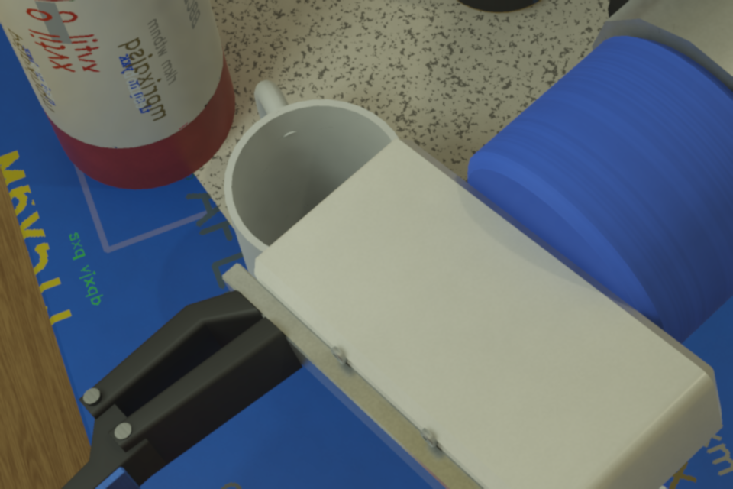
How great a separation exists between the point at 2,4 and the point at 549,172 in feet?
1.077

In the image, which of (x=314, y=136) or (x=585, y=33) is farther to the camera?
(x=585, y=33)

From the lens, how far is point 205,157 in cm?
74.3

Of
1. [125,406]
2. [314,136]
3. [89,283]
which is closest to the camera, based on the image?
[125,406]

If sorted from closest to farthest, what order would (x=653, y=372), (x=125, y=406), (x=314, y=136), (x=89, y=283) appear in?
(x=653, y=372) → (x=125, y=406) → (x=314, y=136) → (x=89, y=283)

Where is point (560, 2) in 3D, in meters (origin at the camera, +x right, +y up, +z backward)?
(0.096, 0.119, -0.774)

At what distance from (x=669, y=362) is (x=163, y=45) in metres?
0.354

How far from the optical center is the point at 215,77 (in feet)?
2.341

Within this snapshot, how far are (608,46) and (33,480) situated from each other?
135.9cm

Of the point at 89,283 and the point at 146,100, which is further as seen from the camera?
the point at 89,283

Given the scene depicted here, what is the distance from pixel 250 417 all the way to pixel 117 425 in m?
0.302

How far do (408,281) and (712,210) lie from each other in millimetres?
75

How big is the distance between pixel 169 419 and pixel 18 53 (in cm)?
32.0

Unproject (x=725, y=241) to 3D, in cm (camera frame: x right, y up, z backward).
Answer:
(8.5, 0.1, -37.0)

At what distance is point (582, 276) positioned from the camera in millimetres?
374

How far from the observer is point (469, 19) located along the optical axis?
773 millimetres

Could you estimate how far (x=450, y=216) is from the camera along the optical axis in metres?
0.394

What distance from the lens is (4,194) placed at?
1.806 m

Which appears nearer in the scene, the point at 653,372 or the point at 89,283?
the point at 653,372

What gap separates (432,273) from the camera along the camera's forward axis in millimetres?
386

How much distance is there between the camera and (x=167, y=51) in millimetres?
660

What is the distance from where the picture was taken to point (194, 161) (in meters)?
0.739

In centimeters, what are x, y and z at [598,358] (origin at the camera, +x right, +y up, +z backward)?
(5.3, -2.6, -35.9)
